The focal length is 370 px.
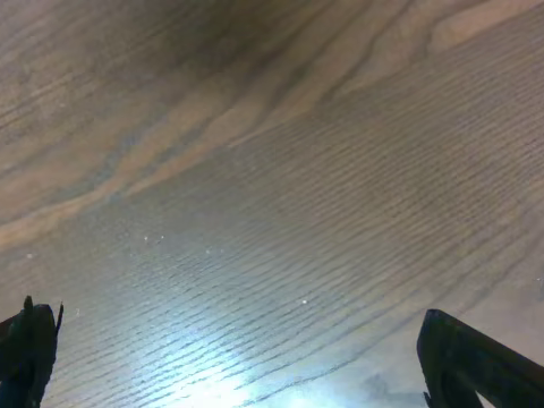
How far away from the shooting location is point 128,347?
243mm

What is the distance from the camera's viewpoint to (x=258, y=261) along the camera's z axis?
0.247m

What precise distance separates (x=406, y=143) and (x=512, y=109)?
0.241 ft

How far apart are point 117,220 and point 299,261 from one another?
12.5cm

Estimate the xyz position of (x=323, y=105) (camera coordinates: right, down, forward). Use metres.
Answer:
(0.033, -0.064, 0.245)

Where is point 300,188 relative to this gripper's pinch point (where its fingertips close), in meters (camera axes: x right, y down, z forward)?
(0.028, -0.045, 0.153)

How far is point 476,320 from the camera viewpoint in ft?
0.863

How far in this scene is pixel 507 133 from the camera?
257 millimetres

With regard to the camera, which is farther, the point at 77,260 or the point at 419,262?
the point at 419,262

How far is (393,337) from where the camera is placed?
259 mm

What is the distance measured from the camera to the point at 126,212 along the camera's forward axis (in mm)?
238

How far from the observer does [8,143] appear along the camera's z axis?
0.749 feet

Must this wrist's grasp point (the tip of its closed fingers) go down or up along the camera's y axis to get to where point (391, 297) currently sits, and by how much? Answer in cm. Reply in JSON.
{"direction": "down", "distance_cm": 2.9}

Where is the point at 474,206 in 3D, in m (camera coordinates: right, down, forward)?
(0.134, 0.002, 0.258)

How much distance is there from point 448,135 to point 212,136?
0.155 meters

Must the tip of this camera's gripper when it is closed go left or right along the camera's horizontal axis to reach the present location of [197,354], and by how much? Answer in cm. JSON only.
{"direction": "left", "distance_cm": 4.1}

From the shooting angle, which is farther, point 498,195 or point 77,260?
point 498,195

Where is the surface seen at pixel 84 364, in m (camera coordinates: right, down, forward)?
(-0.129, 0.111, 0.241)

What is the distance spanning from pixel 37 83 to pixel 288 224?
0.628 ft

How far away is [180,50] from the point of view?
0.770ft

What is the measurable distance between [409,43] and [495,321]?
0.195 m

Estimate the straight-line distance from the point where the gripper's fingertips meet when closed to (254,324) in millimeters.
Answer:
162

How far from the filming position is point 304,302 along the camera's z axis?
252 millimetres

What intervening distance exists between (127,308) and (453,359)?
21.2 centimetres

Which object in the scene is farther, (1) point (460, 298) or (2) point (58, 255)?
(1) point (460, 298)
